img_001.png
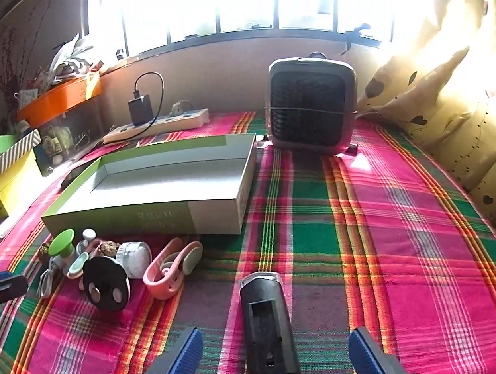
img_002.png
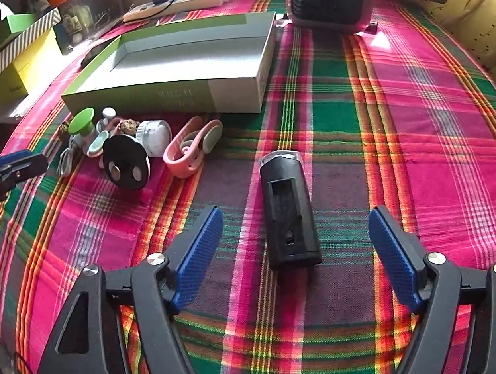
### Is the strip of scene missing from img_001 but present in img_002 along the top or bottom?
bottom

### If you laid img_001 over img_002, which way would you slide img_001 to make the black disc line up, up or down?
up

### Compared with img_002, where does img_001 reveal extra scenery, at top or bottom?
top

